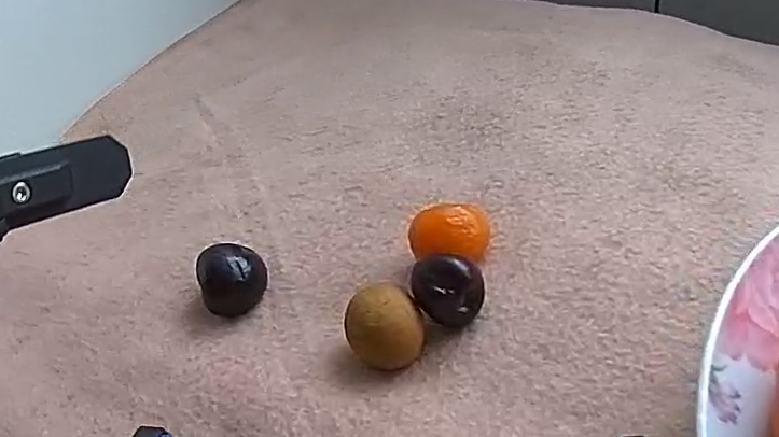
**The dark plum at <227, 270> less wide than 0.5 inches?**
No

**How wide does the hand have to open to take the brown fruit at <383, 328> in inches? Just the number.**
0.9

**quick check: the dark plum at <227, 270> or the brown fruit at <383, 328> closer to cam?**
brown fruit

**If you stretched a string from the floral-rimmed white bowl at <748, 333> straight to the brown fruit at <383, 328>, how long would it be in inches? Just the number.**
4.2

